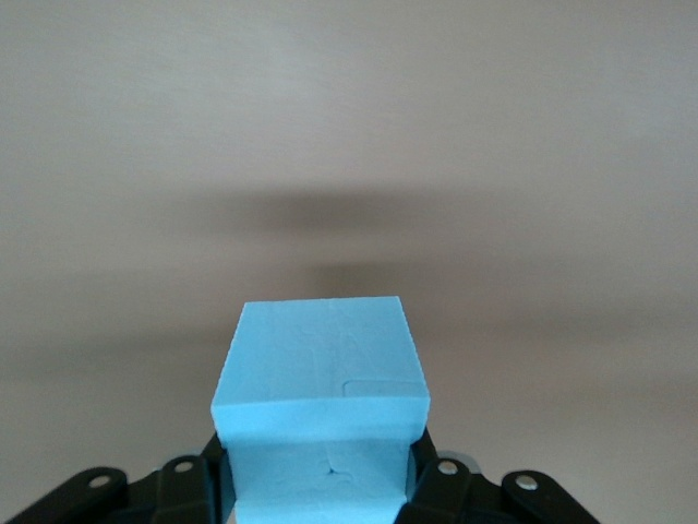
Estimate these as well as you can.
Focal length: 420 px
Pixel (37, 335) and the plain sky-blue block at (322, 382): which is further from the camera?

pixel (37, 335)

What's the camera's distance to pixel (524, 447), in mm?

392

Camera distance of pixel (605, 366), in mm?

374

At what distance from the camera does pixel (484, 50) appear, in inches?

11.2

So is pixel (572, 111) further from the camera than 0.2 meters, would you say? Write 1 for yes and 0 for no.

1

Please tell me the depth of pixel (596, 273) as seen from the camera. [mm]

343

